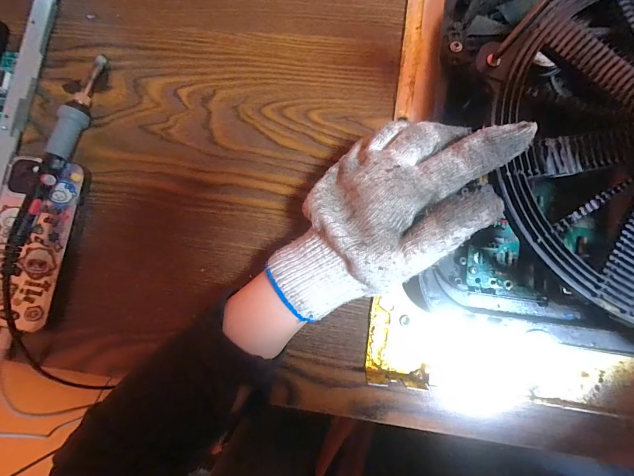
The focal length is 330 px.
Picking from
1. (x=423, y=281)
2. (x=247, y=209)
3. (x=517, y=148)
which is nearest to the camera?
(x=517, y=148)

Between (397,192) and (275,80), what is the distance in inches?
6.91

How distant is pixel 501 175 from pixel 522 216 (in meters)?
0.027

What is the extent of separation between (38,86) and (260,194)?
22.2cm

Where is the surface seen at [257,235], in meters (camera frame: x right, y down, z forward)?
(-0.050, -0.002, 0.278)

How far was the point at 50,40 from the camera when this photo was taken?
30.4cm

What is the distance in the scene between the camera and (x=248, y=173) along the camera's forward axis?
283 millimetres

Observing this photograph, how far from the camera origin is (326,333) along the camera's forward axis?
10.50 inches

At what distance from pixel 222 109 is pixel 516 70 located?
8.91 inches

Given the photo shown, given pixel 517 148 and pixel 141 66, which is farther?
pixel 141 66

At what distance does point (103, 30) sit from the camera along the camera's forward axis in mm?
306

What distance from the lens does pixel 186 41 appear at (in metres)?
0.306

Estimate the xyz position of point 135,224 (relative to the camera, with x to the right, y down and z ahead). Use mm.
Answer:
(-152, -12, 278)

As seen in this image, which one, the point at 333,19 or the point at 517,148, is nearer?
the point at 517,148

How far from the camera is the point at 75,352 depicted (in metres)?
0.291

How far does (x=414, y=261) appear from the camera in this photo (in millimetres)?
192

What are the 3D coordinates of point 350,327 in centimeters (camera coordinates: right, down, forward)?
(2.7, 7.2, 26.6)

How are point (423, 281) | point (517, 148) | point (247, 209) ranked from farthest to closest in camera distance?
point (247, 209)
point (423, 281)
point (517, 148)

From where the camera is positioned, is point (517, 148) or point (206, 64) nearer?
point (517, 148)

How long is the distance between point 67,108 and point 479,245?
0.348 meters

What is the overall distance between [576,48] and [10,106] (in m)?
0.432

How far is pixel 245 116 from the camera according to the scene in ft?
0.955

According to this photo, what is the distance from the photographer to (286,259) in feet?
0.735
